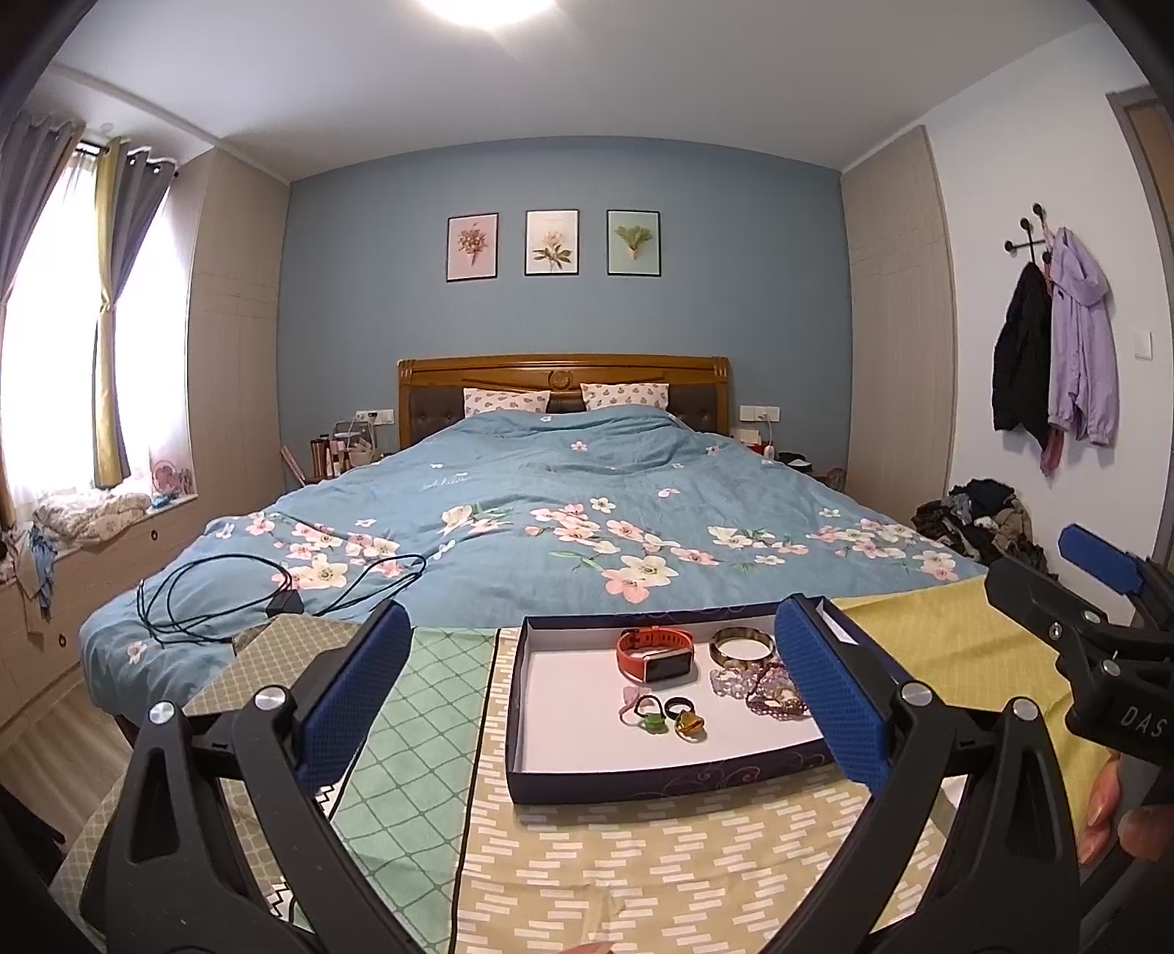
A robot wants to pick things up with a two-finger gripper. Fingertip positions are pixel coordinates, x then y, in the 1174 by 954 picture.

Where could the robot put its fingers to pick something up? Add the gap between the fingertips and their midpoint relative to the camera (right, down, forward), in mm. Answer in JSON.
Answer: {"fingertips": [[684, 703], [688, 749]], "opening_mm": 50, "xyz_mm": [66, 178, 279]}

